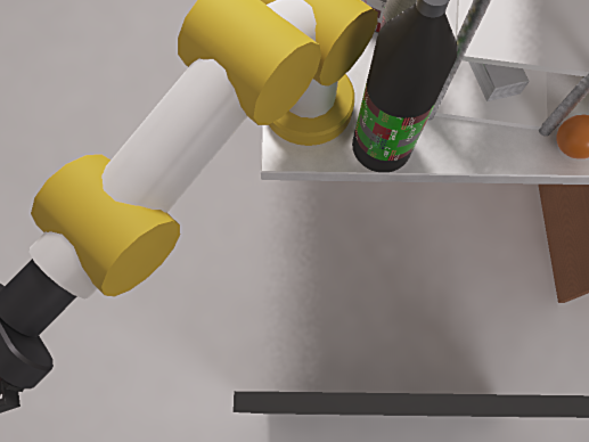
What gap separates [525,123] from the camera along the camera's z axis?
801 millimetres

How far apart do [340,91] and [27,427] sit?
128.1 cm

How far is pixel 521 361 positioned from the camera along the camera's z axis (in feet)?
5.072

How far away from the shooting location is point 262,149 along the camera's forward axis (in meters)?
0.792

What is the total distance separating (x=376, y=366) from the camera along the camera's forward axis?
1.537 m

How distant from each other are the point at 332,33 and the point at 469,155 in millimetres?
323

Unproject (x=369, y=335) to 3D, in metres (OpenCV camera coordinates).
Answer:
(0.216, 0.328, 1.565)

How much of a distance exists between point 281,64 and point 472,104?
16.07 inches

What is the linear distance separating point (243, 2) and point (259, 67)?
0.253 ft

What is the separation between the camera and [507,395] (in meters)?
0.550

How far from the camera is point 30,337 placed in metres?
0.559

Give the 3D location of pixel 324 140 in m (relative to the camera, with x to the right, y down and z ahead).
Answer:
(0.043, -0.117, 0.785)

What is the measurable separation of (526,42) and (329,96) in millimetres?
260

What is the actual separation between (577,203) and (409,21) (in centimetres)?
118.1

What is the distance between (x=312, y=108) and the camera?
0.748m

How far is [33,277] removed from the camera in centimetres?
54.2

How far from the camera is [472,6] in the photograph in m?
0.591

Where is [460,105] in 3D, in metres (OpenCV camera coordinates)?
(0.251, -0.175, 0.810)
